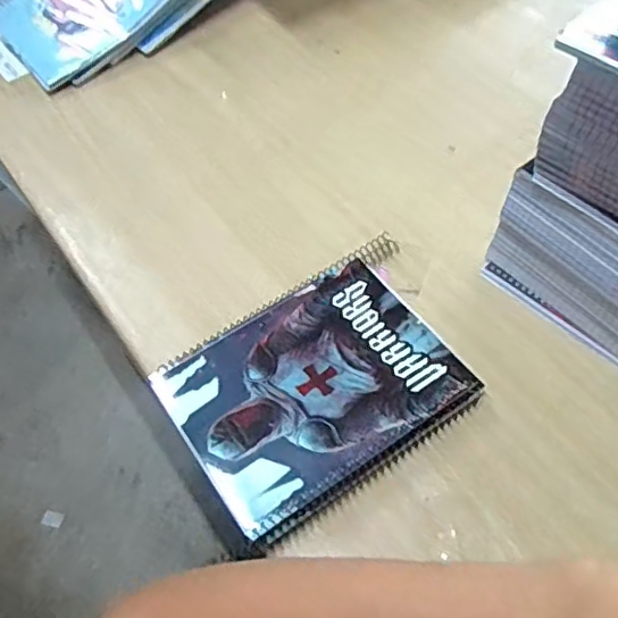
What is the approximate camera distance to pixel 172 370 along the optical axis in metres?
0.50

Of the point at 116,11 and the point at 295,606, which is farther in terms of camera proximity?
the point at 116,11

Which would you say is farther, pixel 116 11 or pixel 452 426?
pixel 116 11

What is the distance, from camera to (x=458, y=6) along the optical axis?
0.81 metres

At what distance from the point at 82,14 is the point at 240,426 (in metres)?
0.62

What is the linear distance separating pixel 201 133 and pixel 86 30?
236 millimetres

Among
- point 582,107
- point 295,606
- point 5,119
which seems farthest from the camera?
point 5,119

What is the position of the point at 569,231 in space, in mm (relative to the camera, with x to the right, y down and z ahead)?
(193, -58, 482)

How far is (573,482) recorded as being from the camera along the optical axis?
45.8cm

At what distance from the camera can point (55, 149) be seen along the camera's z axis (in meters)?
0.71

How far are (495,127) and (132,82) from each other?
430 mm

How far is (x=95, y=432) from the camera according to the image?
158.1cm

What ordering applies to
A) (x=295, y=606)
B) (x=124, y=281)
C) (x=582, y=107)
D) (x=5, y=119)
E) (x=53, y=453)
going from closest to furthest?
1. (x=295, y=606)
2. (x=582, y=107)
3. (x=124, y=281)
4. (x=5, y=119)
5. (x=53, y=453)

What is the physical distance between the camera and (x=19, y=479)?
1.57 meters

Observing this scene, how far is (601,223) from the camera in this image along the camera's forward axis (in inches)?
17.97

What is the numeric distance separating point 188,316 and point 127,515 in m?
1.05

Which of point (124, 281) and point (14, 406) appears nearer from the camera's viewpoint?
point (124, 281)

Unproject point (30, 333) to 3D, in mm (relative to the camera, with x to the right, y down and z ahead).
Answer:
(-785, 69, 1829)

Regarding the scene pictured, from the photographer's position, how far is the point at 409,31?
79.0 cm

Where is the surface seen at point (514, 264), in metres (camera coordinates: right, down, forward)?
(0.172, -0.038, 0.546)

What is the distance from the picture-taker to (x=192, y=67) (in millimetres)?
791

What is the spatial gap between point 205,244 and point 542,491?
14.29 inches

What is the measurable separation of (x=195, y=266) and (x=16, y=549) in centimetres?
116.5
